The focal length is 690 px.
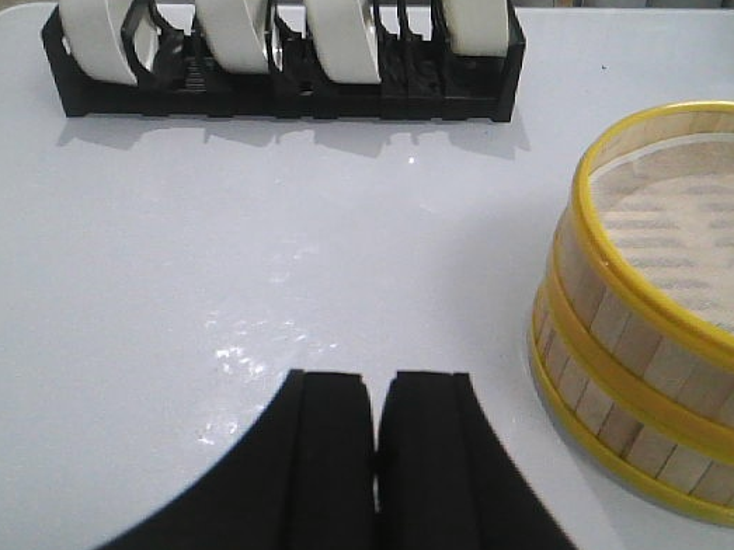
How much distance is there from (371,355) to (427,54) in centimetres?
35.7

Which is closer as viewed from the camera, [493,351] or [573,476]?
[573,476]

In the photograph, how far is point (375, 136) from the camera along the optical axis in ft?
2.008

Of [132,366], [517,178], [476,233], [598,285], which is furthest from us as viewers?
[517,178]

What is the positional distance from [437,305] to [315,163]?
18.2cm

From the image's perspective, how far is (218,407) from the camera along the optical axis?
41.3 centimetres

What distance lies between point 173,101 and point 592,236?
0.412 metres

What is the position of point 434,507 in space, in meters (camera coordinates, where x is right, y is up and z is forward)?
(0.008, -0.028, 0.082)

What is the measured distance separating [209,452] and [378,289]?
0.160 metres

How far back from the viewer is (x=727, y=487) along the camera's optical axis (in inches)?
13.83

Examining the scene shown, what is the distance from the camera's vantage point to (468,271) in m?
0.500

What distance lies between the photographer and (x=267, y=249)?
1.665 feet

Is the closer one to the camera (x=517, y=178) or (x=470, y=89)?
(x=517, y=178)

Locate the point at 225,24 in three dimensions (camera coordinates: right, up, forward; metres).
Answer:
(-0.117, 0.207, 0.571)

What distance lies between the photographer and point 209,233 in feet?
1.697

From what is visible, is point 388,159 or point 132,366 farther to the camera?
point 388,159

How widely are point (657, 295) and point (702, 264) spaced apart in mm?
97

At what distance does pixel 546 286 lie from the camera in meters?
0.416

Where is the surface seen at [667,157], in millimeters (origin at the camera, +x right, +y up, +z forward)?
(189, 74, 432)

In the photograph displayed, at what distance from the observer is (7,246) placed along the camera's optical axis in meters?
0.501

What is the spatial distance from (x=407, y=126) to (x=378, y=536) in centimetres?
56.6

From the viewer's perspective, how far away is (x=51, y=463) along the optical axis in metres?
0.386

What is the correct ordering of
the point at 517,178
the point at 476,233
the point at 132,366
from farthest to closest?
the point at 517,178
the point at 476,233
the point at 132,366
